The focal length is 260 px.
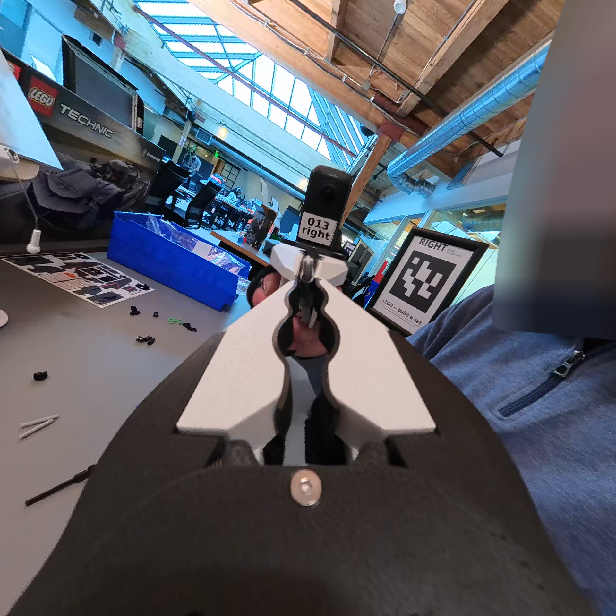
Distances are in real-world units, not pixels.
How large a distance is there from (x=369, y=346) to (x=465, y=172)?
4699 mm

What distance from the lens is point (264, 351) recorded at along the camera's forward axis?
86mm

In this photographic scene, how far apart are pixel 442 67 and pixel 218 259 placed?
350.2 centimetres

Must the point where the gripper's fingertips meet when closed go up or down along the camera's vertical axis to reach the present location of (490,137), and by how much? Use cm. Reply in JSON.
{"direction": "up", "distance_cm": 229.8}

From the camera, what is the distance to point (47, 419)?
22.8 cm

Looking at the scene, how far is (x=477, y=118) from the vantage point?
7.257ft

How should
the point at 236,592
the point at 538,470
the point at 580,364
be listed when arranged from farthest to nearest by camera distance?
the point at 580,364
the point at 538,470
the point at 236,592

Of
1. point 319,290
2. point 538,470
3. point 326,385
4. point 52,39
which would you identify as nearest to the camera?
point 326,385

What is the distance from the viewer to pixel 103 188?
549mm

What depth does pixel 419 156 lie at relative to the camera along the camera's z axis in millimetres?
3355

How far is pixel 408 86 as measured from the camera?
9.643 ft

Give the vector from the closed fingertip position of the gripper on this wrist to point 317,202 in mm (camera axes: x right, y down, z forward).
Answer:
(10, -97, 124)

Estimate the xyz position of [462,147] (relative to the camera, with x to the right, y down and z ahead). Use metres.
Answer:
(2.311, -2.412, 3.874)

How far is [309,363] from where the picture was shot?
1.500 ft

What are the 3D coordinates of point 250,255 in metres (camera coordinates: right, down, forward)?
(-0.402, -0.364, 1.793)

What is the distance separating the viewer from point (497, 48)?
2500 mm

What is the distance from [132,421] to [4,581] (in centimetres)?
20.0

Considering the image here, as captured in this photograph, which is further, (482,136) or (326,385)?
(482,136)

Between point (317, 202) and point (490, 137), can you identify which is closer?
point (317, 202)

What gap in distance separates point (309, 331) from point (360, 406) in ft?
0.59

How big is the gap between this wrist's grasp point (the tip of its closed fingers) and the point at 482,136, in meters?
4.81

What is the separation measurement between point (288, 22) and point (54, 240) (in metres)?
4.71

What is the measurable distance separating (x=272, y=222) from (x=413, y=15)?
2781mm

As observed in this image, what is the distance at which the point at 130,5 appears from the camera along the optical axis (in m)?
4.80

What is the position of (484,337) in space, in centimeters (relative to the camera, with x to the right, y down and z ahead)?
(21.8, 3.6, 31.9)

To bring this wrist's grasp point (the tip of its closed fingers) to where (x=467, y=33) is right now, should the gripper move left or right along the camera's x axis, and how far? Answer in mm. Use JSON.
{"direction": "right", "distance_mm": 1398}

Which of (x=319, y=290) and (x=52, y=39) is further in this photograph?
(x=52, y=39)
